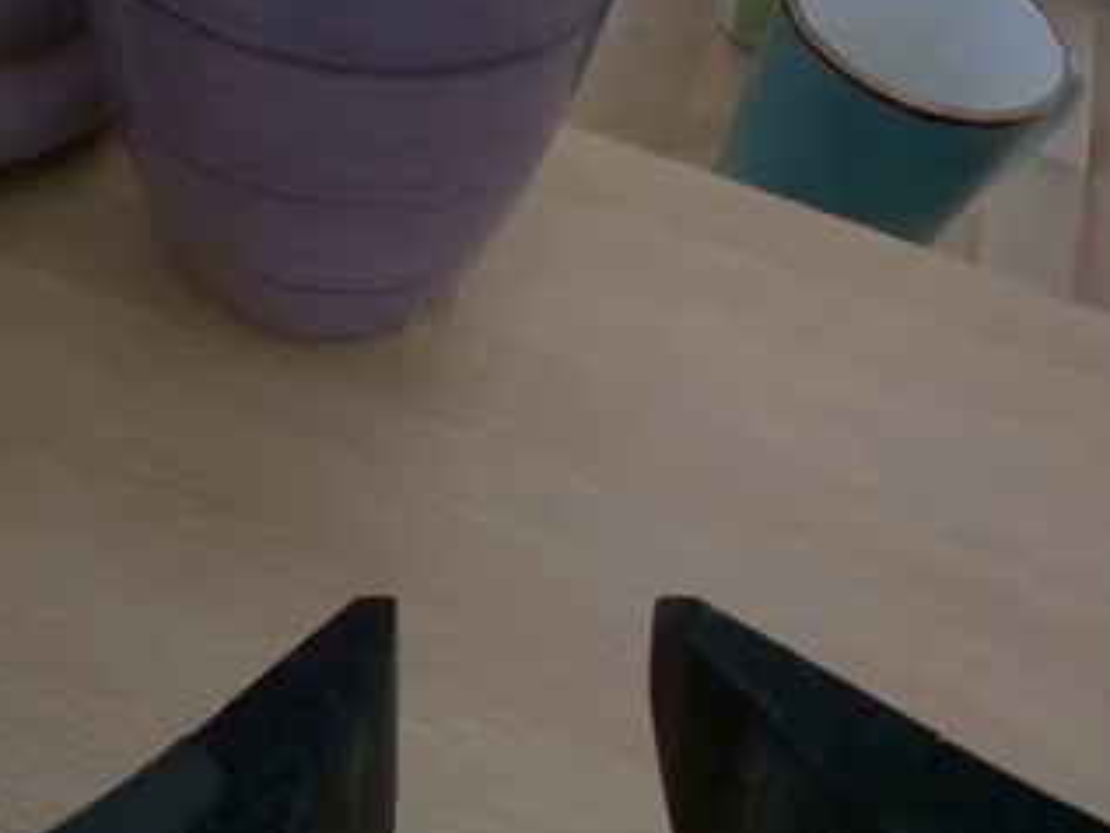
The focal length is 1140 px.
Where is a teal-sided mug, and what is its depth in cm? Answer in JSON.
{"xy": [915, 82], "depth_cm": 35.8}
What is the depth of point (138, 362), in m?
0.221
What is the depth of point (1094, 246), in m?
0.524
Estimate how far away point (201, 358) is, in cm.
22.4
